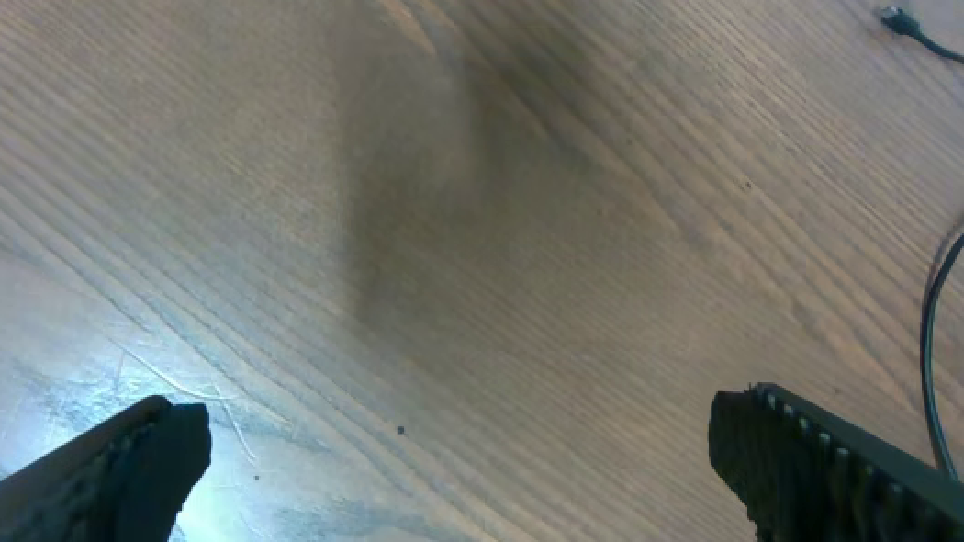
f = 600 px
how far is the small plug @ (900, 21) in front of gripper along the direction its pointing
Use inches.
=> about 12.8 inches
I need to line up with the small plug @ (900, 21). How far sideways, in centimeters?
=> 28.4 centimeters to the right
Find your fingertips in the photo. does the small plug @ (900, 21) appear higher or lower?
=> higher
